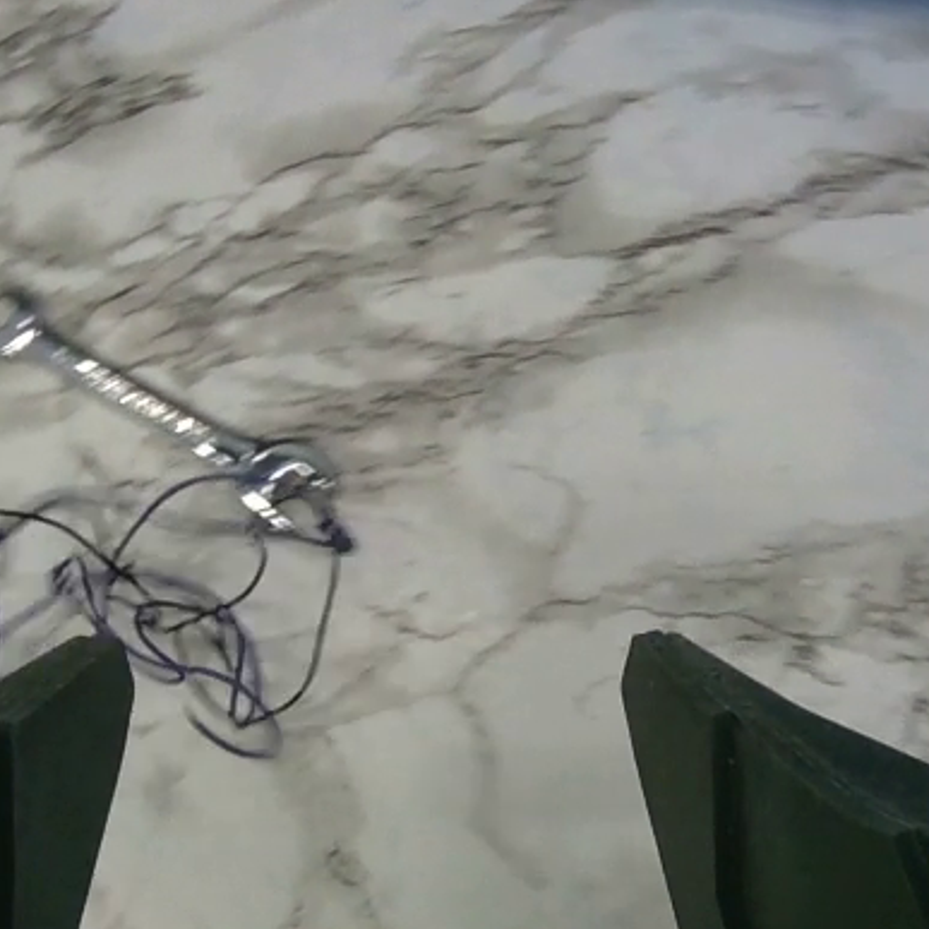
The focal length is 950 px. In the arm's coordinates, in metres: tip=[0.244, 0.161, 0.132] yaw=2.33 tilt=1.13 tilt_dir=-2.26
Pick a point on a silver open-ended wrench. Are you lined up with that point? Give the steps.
Silver open-ended wrench: pixel (277, 474)
Going straight down, the gripper lands at: (508, 702)
Offset right in the picture ≈ -0.068 m
Offset up in the picture ≈ 0.071 m
Picture right, in the arm's axes = (cos(yaw), sin(yaw)) = (cos(2.33), sin(2.33)) = (-0.688, 0.725)
Picture up, in the arm's axes = (-sin(yaw), cos(yaw)) = (-0.725, -0.688)
Move = offset right * picture right + offset up * picture up = -0.068 * (-0.688, 0.725) + 0.071 * (-0.725, -0.688) = (-0.005, -0.098) m
Goal = tip + move = (0.244, 0.161) + (-0.005, -0.098) = (0.239, 0.063) m
Distance to move = sqrt((-0.005)^2 + (-0.098)^2) = 0.098 m
Lined up (within 0.02 m)? 0.098 >= 0.02, so no
